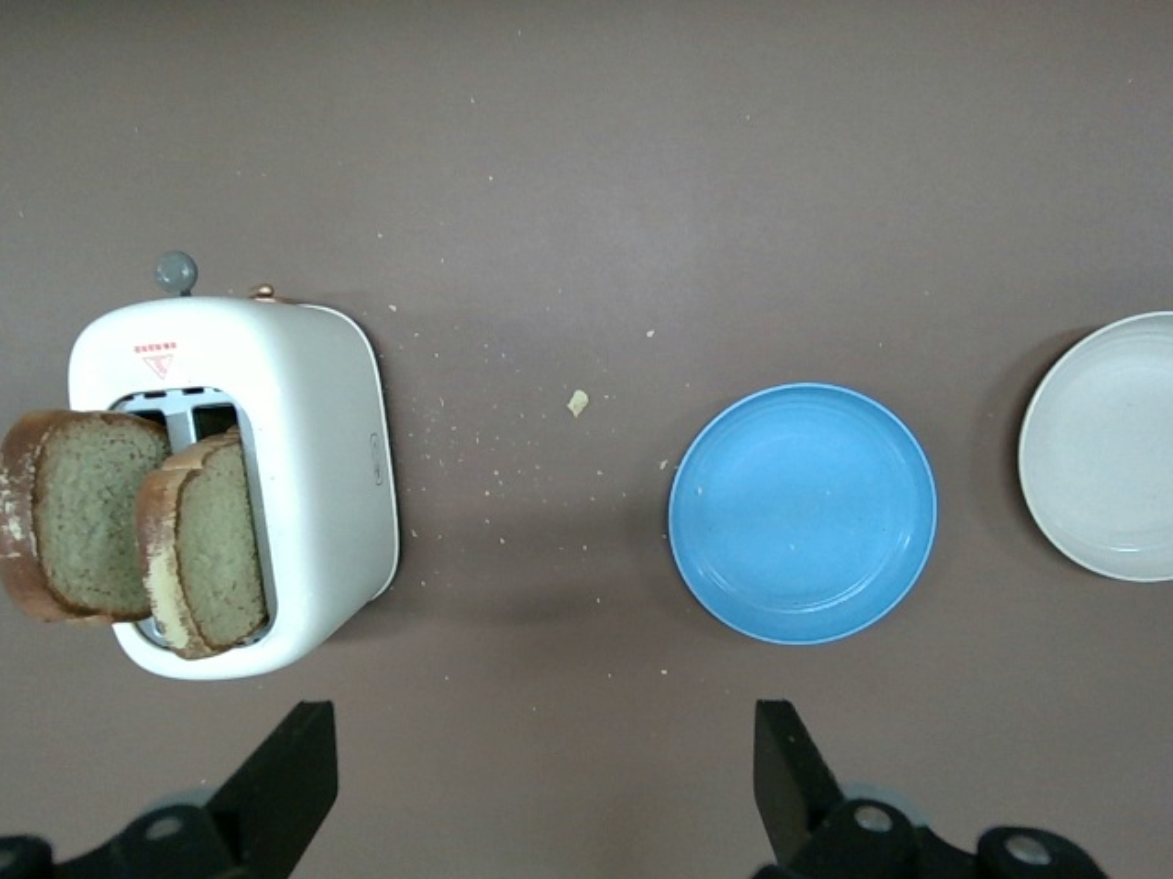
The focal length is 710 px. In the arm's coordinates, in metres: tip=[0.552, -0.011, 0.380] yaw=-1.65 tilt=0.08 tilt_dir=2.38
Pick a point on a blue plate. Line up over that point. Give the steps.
Blue plate: at (803, 513)
Going straight down, the gripper lands at: (604, 452)
Gap right in the image ≈ 0.153 m
Gap up in the image ≈ -0.050 m
Image right, in the arm's axes = (cos(yaw), sin(yaw)) = (cos(-1.65), sin(-1.65)) = (-0.079, -0.997)
Image up, in the arm's axes = (-sin(yaw), cos(yaw)) = (0.997, -0.079)
Move = gap right × image right + gap up × image up = 0.153 × (-0.079, -0.997) + (-0.050) × (0.997, -0.079) = (-0.062, -0.149) m
New position = tip + move = (0.552, -0.011) + (-0.062, -0.149) = (0.490, -0.160) m
Length of the move = √((-0.062)² + (-0.149)²) = 0.161 m
Lined up before the move (within 0.02 m)? 0.161 ≥ 0.02, so no
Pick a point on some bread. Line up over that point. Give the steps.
Bread: at (90, 513)
Going straight down, the gripper lands at: (604, 452)
Gap right in the image ≈ -0.245 m
Gap up in the image ≈ 0.008 m (measured parallel to the ground, though from here the point appears below the landing spot)
Image right, in the arm's axes = (cos(yaw), sin(yaw)) = (cos(-1.65), sin(-1.65)) = (-0.079, -0.997)
Image up, in the arm's axes = (-sin(yaw), cos(yaw)) = (0.997, -0.079)
Move = gap right × image right + gap up × image up = -0.245 × (-0.079, -0.997) + 0.008 × (0.997, -0.079) = (0.027, 0.244) m
New position = tip + move = (0.552, -0.011) + (0.027, 0.244) = (0.579, 0.233) m
Length of the move = √(0.027² + 0.244²) = 0.245 m
Lined up before the move (within 0.02 m)? 0.245 ≥ 0.02, so no
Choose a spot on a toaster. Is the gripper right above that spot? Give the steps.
Toaster: at (314, 477)
Going straight down, the gripper lands at: (604, 452)
Gap right in the image ≈ -0.164 m
Gap up in the image ≈ 0.011 m (measured parallel to the ground, though from here the point appears below the landing spot)
Image right, in the arm's axes = (cos(yaw), sin(yaw)) = (cos(-1.65), sin(-1.65)) = (-0.079, -0.997)
Image up, in the arm's axes = (-sin(yaw), cos(yaw)) = (0.997, -0.079)
Move = gap right × image right + gap up × image up = -0.164 × (-0.079, -0.997) + 0.011 × (0.997, -0.079) = (0.024, 0.163) m
New position = tip + move = (0.552, -0.011) + (0.024, 0.163) = (0.576, 0.152) m
Length of the move = √(0.024² + 0.163²) = 0.165 m
Lined up (within 0.02 m)? 0.165 ≥ 0.02, so no
